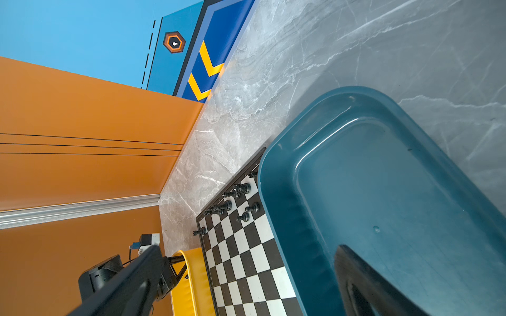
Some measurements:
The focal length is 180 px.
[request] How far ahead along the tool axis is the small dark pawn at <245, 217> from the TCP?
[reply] 0.176 meters or so.
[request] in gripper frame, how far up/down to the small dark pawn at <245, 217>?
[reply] It's 0.154 meters down.
